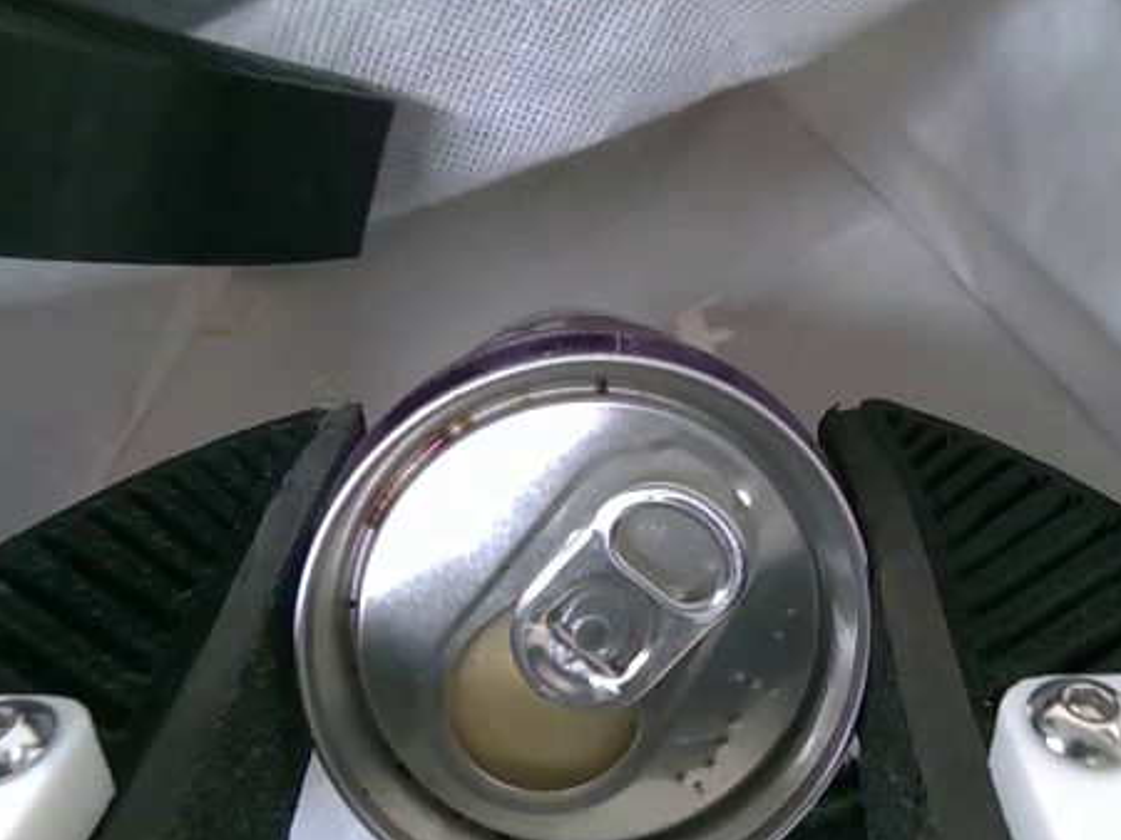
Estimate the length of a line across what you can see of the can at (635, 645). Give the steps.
Actual size ≈ 5.5 cm
Edge pixels: (328, 507), (847, 741)
Apparent size = √((847 - 328)² + (741 - 507)²) = 569 px
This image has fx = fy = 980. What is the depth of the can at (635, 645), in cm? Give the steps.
Depth = focal length · actual size / apparent size = 980 · 5.5 / 569 = 9.5 cm
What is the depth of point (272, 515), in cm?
9.5
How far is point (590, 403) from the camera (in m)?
0.094
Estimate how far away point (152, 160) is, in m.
0.105
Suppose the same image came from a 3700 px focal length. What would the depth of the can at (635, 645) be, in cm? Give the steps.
Depth = focal length · actual size / apparent size = 3700 · 5.5 / 569 = 35.8 cm
